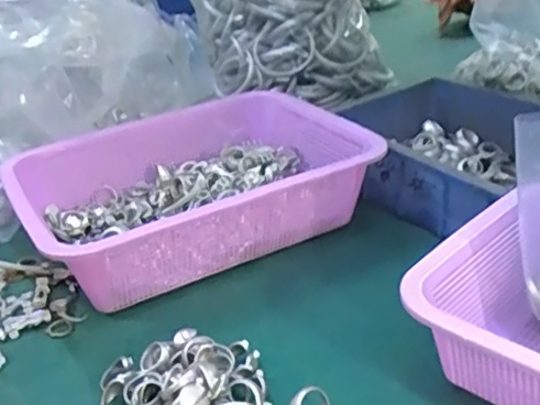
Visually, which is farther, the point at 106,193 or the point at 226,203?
the point at 106,193

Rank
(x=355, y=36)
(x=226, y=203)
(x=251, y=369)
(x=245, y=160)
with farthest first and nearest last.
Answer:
(x=355, y=36), (x=245, y=160), (x=226, y=203), (x=251, y=369)

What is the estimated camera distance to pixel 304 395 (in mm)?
385

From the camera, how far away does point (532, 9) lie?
67.8 cm

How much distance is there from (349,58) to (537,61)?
0.202m

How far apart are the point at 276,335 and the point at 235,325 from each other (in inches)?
1.19

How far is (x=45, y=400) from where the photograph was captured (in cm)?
42.3

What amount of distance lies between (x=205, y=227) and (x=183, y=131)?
0.651 feet

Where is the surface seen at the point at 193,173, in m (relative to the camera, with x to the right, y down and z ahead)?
(-0.075, -0.028, 0.624)

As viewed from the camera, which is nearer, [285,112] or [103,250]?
[103,250]

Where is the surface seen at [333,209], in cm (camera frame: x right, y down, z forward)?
(5.5, 0.6, 56.9)

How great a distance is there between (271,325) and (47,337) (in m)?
0.171

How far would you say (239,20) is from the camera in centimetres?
76.5

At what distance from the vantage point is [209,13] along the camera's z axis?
784 millimetres

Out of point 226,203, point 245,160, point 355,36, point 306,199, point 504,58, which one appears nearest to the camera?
point 226,203

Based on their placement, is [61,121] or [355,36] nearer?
[61,121]

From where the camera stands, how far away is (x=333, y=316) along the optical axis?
492 mm

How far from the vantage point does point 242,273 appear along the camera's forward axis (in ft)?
1.790

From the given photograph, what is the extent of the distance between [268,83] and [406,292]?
43.5 centimetres

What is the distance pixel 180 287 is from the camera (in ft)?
1.726

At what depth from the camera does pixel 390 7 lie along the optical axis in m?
1.305

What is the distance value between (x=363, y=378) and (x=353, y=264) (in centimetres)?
13.0

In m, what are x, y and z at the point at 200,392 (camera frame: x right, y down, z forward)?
(-0.041, 0.111, 0.375)
